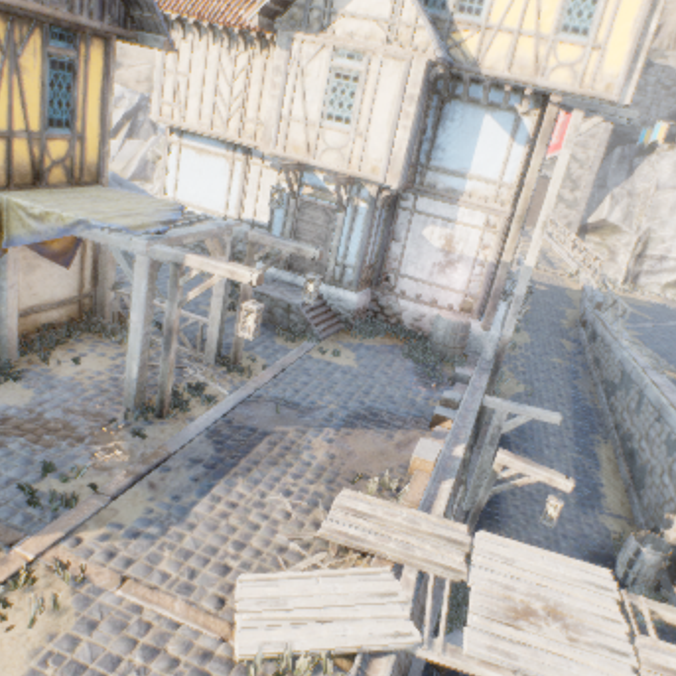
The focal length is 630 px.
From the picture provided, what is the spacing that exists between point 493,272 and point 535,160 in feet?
9.85

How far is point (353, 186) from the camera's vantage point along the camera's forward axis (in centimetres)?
1679

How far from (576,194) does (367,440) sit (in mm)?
42711

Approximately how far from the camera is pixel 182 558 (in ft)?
25.7

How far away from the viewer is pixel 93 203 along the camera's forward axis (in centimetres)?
1124

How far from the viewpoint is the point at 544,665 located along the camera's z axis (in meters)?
6.95

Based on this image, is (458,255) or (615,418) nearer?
(458,255)

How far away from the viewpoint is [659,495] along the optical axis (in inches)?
638

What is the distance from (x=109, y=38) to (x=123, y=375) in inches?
253

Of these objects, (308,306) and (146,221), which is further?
(308,306)

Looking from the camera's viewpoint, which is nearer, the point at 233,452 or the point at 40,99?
the point at 233,452

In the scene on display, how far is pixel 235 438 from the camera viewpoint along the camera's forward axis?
1084cm

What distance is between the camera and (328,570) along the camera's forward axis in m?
7.84

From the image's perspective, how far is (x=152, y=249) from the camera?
33.0 ft

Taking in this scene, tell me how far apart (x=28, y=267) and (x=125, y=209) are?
95.7 inches

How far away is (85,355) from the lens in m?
12.7

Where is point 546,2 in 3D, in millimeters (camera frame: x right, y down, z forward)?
(4751, -7564, 14558)

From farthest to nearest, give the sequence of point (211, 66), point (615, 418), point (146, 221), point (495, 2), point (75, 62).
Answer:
point (615, 418) > point (211, 66) > point (495, 2) > point (75, 62) > point (146, 221)

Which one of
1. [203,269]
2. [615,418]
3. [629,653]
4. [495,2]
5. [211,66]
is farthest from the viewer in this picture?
[615,418]

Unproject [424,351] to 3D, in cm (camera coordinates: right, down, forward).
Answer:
(233, 40, 1676)

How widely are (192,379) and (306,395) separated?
2.32 metres

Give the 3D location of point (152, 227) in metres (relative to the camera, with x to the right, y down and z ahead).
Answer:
(-3.08, -1.82, 10.69)

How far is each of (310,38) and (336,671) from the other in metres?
14.6
